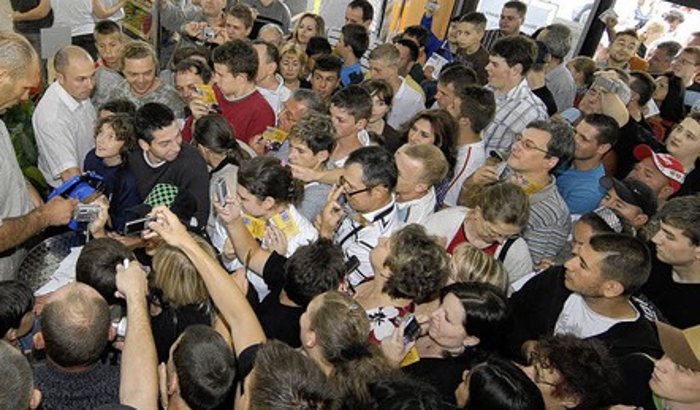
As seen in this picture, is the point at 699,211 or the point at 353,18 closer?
the point at 699,211

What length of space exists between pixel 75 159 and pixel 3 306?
1.56 meters

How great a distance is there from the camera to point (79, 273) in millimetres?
2291

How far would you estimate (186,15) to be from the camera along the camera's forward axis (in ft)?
20.0

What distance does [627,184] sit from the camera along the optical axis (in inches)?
146

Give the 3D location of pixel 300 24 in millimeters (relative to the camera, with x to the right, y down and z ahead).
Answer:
(-499, -1780, 5944)

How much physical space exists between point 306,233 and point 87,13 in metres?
4.24

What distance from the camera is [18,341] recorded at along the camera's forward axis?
7.79ft

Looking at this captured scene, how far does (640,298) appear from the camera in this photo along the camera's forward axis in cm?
308

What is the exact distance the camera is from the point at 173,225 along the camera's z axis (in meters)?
2.23

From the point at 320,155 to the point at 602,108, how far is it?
2.64 m

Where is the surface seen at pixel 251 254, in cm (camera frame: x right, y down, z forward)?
(-47, 23, 280)

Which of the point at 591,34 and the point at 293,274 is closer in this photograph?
the point at 293,274

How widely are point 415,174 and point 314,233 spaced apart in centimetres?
66

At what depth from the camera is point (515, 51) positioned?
4813 mm

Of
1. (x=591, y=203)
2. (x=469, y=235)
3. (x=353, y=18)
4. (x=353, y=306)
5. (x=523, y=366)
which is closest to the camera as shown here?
(x=353, y=306)

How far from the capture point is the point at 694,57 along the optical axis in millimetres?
6356

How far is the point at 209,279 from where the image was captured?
2234 mm

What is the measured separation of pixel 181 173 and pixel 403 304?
58.3 inches

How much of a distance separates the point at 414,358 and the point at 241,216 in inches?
42.4

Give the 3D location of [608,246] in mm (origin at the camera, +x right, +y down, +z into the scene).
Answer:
(1151, 186, 2724)

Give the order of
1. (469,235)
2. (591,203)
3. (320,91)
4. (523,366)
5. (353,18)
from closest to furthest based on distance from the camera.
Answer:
(523,366)
(469,235)
(591,203)
(320,91)
(353,18)

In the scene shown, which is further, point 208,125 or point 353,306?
point 208,125
